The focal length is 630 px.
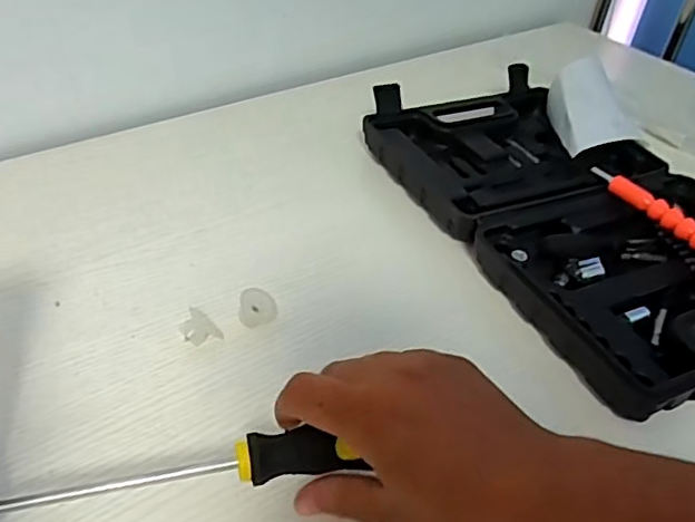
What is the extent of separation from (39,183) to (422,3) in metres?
0.656

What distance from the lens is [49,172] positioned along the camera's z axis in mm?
526

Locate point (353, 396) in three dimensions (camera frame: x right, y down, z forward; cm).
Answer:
(0.2, 5.5, 25.7)

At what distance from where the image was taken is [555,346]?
394 millimetres

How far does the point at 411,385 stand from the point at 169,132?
42.2 cm

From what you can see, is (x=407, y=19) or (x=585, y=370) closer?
(x=585, y=370)

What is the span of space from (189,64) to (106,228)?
0.561 metres

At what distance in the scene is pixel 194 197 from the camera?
0.504m

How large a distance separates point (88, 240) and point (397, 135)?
26.3 centimetres

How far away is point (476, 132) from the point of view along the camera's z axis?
56.8 cm

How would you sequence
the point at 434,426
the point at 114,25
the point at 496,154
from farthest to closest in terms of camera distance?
the point at 114,25
the point at 496,154
the point at 434,426

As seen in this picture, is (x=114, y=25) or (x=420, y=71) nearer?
(x=420, y=71)

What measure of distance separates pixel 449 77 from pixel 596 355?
0.504 meters

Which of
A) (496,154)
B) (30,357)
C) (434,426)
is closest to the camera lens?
(434,426)

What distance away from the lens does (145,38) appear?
91.6 cm

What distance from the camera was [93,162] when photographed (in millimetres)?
542

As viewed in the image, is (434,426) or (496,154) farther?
(496,154)

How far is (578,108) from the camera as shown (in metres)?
0.574

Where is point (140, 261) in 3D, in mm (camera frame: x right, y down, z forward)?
(-144, 0, 440)

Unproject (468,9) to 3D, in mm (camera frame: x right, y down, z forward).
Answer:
(179, -373, 942)

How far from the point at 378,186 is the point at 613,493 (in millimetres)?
339

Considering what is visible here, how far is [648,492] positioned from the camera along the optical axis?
243mm

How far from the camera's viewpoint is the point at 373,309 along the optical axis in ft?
1.393
